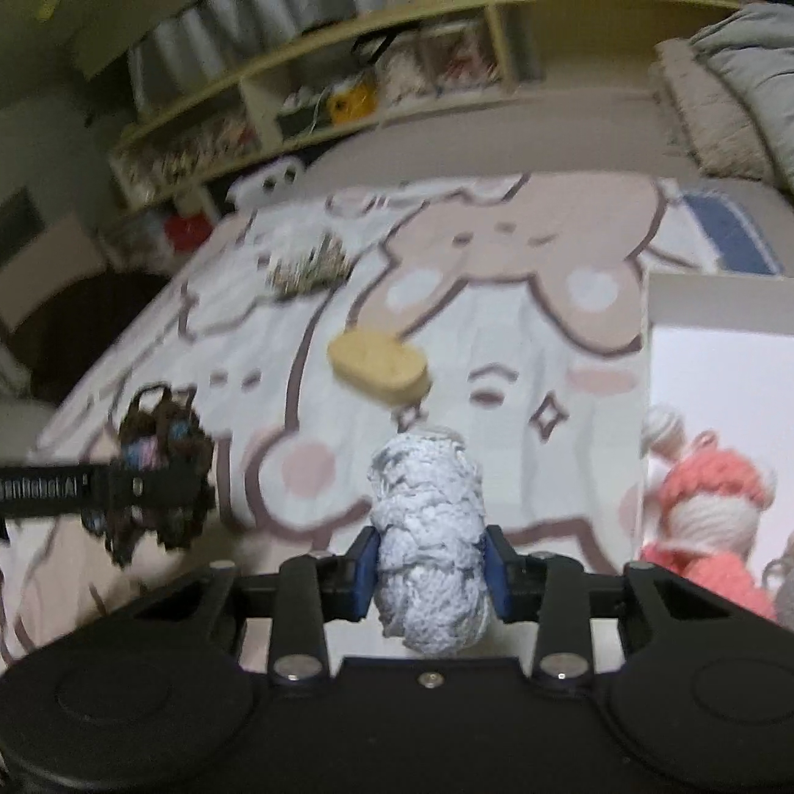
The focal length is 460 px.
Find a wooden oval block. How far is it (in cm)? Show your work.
Position in the image: (380, 367)
Edge pixels: (364, 393), (397, 335)
Size in the image = sqrt((397 - 364)^2 + (393 - 335)^2) = 67 px
Actual size ≈ 5.2 cm
Depth = focal length * actual size / size in the image = 460 * 5.2 / 67 = 35.7 cm
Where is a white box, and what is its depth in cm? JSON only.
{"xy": [792, 379], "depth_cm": 24.5}
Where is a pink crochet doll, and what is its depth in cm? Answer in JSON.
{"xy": [713, 513], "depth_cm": 17.3}
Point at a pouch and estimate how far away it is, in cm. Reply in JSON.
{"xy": [163, 440], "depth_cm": 19.8}
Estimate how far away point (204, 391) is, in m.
0.39
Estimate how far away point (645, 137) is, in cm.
64.6
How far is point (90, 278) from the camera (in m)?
1.01
